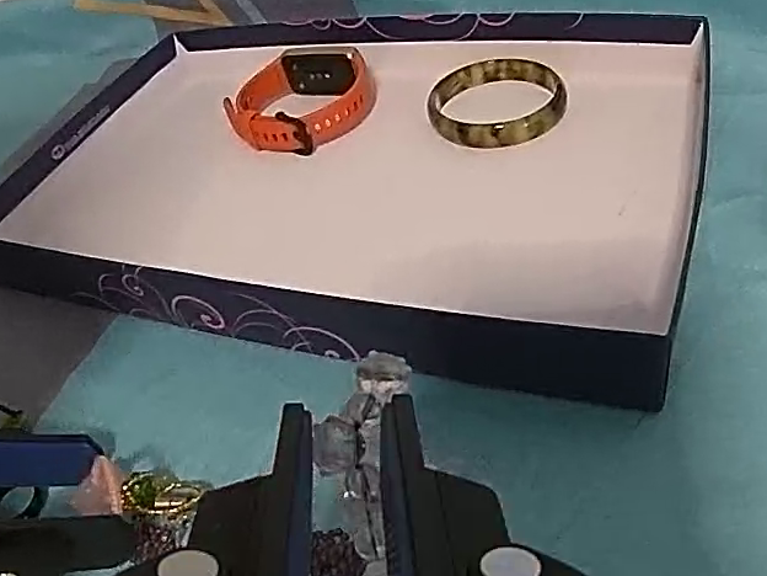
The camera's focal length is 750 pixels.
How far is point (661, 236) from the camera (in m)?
0.244
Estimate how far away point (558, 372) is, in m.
0.198
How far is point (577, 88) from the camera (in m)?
0.323
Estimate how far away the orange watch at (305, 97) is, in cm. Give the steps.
Real span: about 7.0 cm
Edge pixels: (238, 135), (365, 65)
Span in pixels = sqrt((365 - 238)^2 + (135 - 65)^2) = 145 px
Distance from the camera = focal length * real span / span in pixels = 750 * 7.0 / 145 = 36.2 cm
